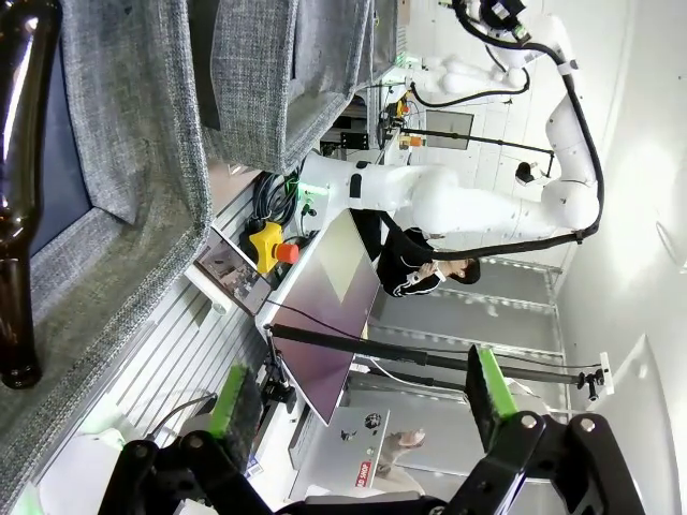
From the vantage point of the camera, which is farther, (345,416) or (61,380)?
(345,416)

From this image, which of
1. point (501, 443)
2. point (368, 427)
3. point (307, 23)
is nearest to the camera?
point (501, 443)

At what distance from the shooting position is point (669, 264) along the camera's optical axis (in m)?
1.851

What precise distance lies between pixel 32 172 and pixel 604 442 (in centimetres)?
23.6

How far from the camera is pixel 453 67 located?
197.8 centimetres

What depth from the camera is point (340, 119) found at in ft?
6.717

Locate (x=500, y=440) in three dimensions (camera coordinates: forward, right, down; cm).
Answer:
(8.3, 3.9, 4.3)

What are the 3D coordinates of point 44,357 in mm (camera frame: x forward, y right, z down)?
(170, -171, 54)

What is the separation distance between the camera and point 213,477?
3.03 inches

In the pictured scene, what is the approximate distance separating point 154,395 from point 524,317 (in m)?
3.857

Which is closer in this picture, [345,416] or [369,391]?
[345,416]

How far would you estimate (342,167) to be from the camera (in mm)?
908

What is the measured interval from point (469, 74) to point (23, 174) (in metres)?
2.253

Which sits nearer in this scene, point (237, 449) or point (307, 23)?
point (237, 449)

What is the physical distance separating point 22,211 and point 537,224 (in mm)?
805

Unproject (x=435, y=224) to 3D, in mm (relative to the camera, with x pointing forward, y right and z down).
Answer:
(819, 198, -85)

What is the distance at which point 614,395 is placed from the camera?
2300mm

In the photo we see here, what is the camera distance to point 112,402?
0.413 meters

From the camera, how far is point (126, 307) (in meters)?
0.192

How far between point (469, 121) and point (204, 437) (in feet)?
9.228

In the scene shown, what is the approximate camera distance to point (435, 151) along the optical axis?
135.75 inches

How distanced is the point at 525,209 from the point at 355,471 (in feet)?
2.559

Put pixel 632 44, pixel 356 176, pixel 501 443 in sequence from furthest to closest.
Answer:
pixel 632 44 > pixel 356 176 > pixel 501 443
